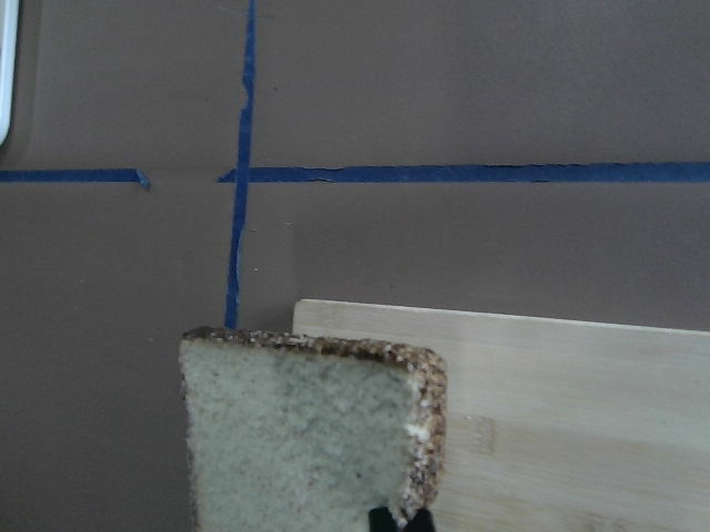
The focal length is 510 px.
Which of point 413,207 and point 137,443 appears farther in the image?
point 137,443

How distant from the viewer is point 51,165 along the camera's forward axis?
0.411 meters

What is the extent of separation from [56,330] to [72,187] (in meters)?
0.113

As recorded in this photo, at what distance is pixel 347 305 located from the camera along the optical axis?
0.308m

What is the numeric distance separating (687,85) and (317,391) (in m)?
0.247

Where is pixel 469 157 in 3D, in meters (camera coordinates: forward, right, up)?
(0.301, 0.066, 0.062)

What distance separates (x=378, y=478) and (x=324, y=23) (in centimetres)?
28.7

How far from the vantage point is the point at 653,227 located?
26.7cm

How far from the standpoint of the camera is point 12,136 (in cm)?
42.7

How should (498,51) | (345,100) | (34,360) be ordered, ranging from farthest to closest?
(34,360) > (345,100) > (498,51)

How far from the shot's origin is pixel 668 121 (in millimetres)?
267

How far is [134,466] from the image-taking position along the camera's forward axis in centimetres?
36.8

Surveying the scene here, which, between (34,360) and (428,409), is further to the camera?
(34,360)

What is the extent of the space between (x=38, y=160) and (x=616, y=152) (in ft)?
1.387

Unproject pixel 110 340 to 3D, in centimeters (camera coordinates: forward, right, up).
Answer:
(38.1, -18.3, -5.7)

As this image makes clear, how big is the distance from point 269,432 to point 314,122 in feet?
0.711

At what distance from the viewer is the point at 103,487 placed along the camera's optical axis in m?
0.376

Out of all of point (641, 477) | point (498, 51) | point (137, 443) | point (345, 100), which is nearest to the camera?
point (641, 477)

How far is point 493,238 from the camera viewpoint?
0.963 feet

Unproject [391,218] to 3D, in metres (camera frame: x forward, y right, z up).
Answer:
(0.314, 0.021, 0.028)

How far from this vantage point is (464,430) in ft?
0.912

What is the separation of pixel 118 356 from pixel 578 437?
1.023 feet

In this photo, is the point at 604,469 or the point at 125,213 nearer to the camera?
the point at 604,469
